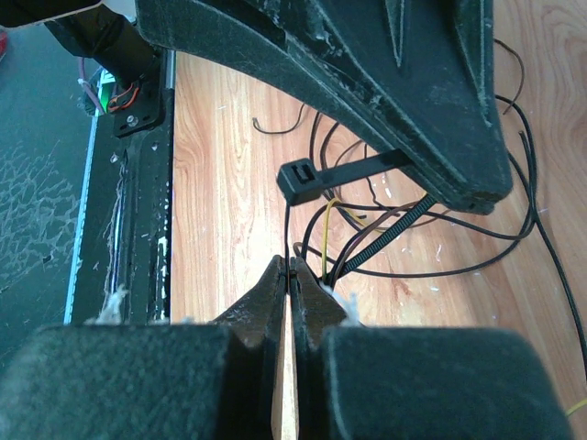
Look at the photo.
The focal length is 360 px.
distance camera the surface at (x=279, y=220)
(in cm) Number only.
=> 31.8
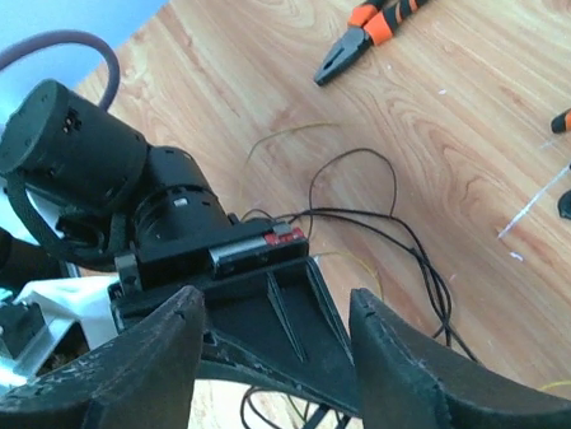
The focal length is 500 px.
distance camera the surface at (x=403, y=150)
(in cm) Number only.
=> 43.8
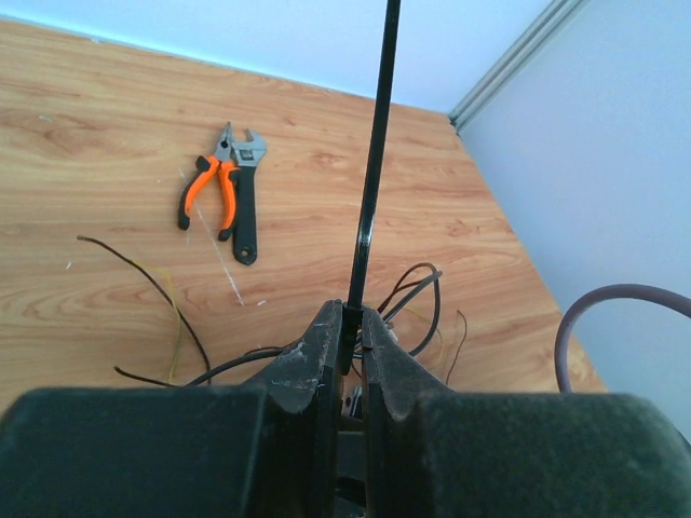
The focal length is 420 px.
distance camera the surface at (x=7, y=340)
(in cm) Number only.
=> 29.5
